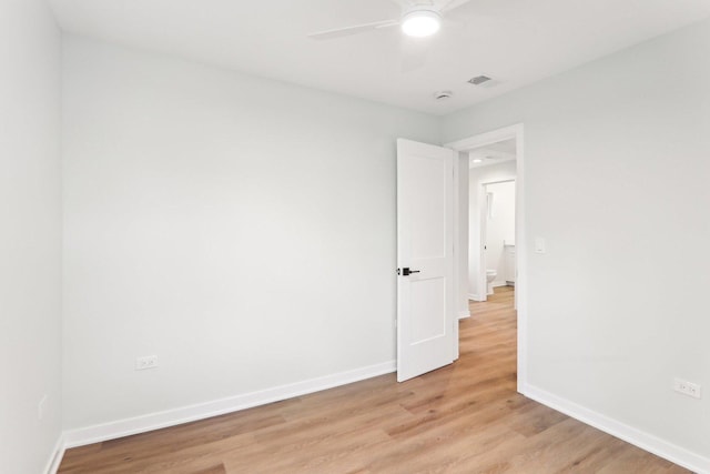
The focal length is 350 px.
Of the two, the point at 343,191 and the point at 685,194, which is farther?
the point at 343,191

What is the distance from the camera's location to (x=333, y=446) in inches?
90.5

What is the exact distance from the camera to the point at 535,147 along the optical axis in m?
2.97

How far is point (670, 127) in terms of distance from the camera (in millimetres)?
2188

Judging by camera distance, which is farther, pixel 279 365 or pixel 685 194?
pixel 279 365

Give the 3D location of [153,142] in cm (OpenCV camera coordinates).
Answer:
(-142, -67, 249)

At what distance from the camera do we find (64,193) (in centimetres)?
224

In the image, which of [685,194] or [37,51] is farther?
[685,194]

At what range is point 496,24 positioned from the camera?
2137 millimetres

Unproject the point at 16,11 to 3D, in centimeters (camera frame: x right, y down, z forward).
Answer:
(-146, -97, 151)

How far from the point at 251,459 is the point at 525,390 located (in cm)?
227

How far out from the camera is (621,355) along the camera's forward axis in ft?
7.97

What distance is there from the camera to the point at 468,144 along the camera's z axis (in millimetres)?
3619

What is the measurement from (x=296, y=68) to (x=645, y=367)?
3.22 metres

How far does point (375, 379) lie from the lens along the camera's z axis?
3.38 meters

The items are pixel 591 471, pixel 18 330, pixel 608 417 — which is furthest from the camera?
pixel 608 417

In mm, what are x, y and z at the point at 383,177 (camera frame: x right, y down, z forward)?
(281, -595, 3500)

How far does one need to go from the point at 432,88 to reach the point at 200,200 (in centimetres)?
217

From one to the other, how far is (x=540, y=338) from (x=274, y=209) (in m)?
2.46

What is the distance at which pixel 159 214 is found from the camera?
8.21 feet

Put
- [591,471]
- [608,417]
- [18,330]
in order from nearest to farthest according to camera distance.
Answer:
[18,330], [591,471], [608,417]

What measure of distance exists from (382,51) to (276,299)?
2.06 m

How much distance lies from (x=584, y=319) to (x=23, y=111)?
11.8ft
